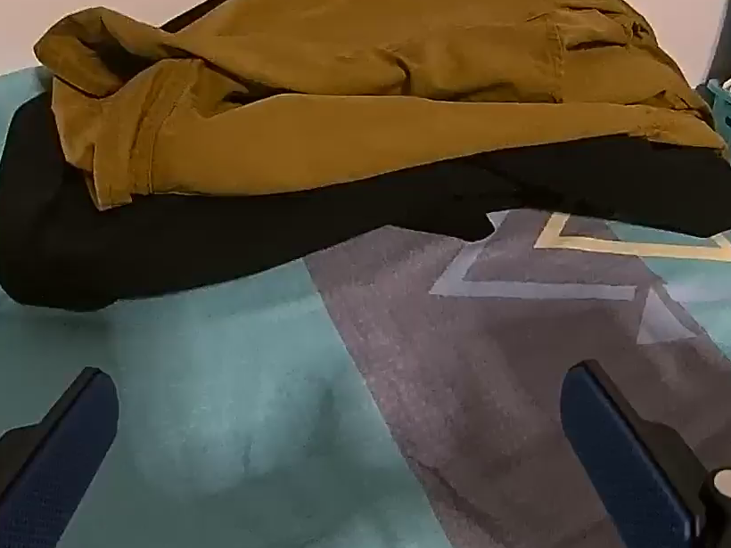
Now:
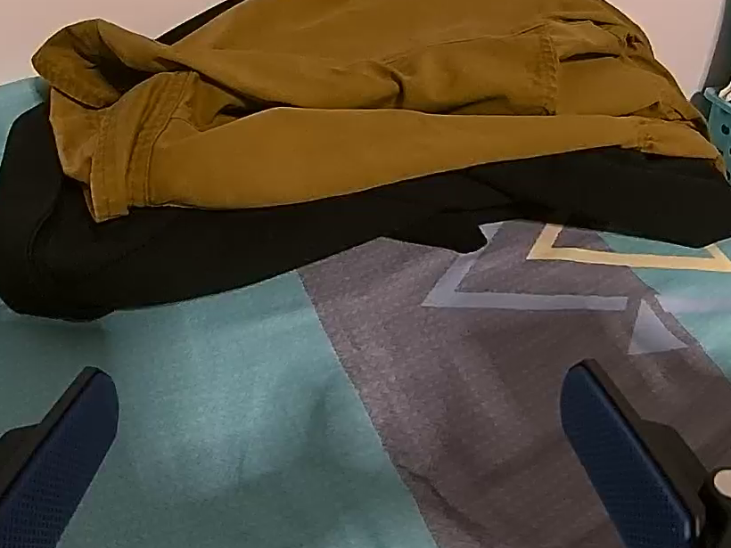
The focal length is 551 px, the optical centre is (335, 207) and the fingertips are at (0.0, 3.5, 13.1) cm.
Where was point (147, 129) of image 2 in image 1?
[150, 116]
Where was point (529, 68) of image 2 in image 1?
[536, 55]
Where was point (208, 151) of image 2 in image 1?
[212, 138]
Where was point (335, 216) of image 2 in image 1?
[341, 203]
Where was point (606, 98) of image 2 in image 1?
[612, 86]
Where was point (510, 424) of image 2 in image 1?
[518, 413]
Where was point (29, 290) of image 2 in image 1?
[31, 280]
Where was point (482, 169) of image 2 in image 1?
[489, 157]
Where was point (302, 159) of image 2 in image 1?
[308, 146]
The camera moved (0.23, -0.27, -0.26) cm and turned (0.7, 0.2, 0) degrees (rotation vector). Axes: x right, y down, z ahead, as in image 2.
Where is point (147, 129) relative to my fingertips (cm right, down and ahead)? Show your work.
Match in image 1: (150, 116)
Lens distortion: small
With the camera's turn undone = (150, 116) rotated by (-0.7, -0.2, 0) degrees = (148, 123)
Parallax in y = 123 − 129 = -6 px, too small to triangulate
Estimated depth ≈ 25.5 cm
Right of the camera ≈ -9.1 cm
Down from the camera ≈ -3.8 cm
From the fingertips = (right, down, depth) − fingertips = (-9.1, -3.8, 25.5) − (0.0, 3.5, 13.1) = (-9.1, -7.3, 12.4) cm
Is that point where the fingertips would close? no
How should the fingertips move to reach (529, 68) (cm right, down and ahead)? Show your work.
Match in image 1: (536, 55)
Lens distortion: too large to triangulate
Estimated depth ≈ 29.6 cm
Right of the camera ≈ 11.2 cm
Down from the camera ≈ -8.0 cm
From the fingertips = (right, down, depth) − fingertips = (11.2, -8.0, 29.6) − (0.0, 3.5, 13.1) = (11.2, -11.5, 16.5) cm
Is that point where the fingertips would close? no
